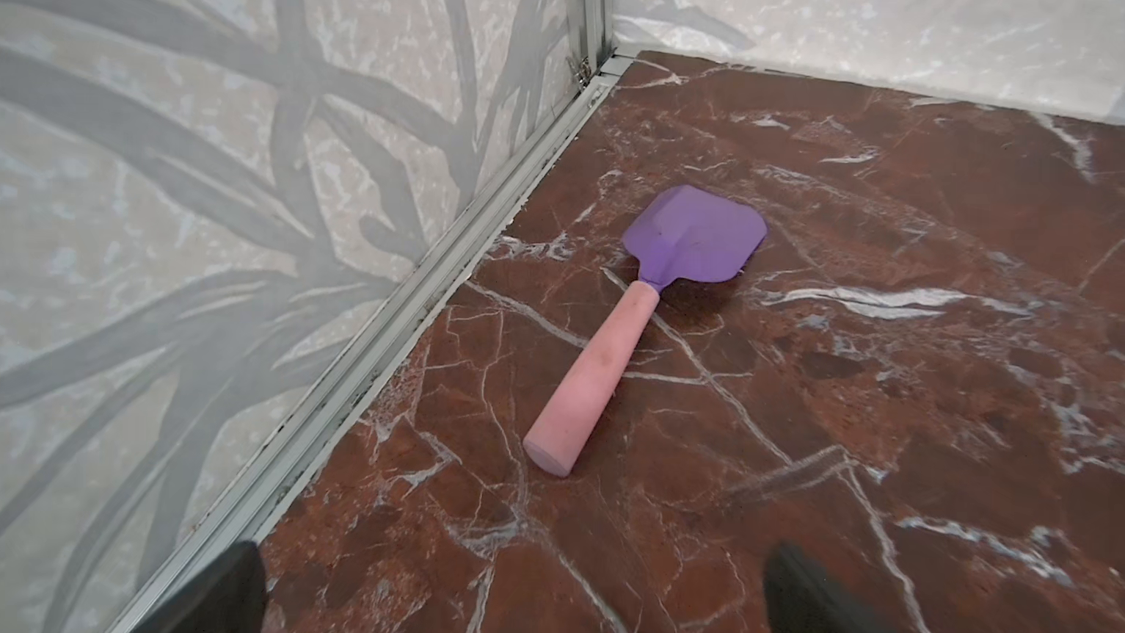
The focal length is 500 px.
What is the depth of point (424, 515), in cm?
24.1
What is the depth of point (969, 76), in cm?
36.3
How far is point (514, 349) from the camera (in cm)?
28.8
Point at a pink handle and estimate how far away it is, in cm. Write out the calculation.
Location: (558, 435)
Edges: (540, 467), (643, 281)
Span in the image = √((643 − 540)² + (467 − 281)²) = 213 px
True span ≈ 10.4 cm
Depth = focal length × true span ÷ span in the image = 500 × 10.4 ÷ 213 = 24.4 cm
